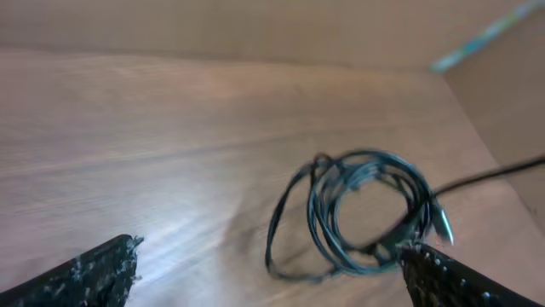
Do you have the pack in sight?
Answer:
No
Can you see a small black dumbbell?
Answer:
No
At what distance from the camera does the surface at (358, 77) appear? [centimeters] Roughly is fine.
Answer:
65
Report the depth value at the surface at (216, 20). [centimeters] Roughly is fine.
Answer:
40
